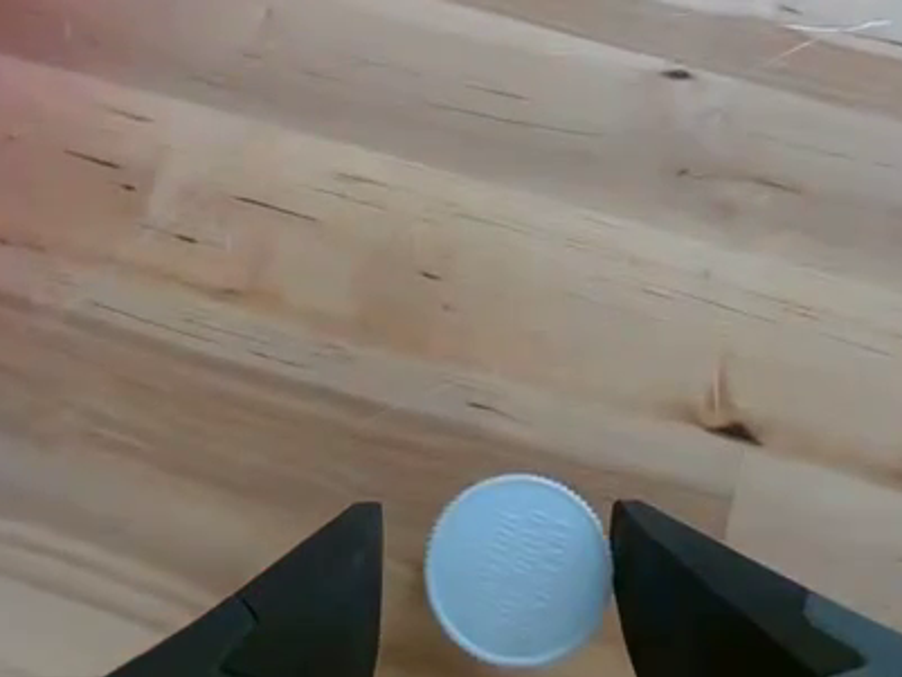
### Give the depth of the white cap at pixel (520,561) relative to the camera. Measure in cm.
Depth: 9.7 centimetres.

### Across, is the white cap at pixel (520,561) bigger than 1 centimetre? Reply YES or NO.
YES.

